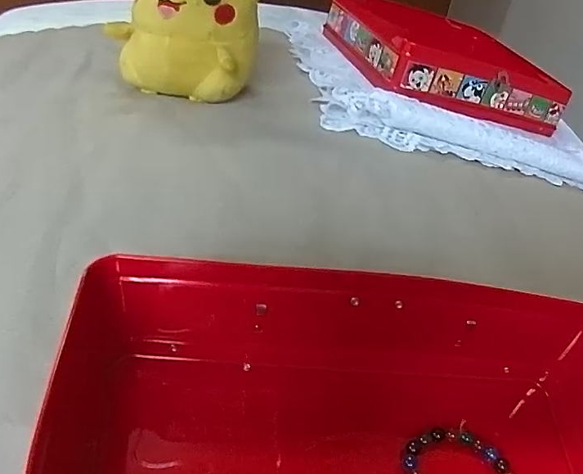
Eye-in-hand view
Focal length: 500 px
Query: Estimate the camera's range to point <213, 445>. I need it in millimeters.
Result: 205mm
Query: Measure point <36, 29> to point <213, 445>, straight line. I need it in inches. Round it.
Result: 29in
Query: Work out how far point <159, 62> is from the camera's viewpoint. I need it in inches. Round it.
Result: 17in
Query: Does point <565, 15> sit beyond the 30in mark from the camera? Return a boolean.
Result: True
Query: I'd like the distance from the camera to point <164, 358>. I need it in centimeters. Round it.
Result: 23cm
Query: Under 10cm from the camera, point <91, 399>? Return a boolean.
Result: False
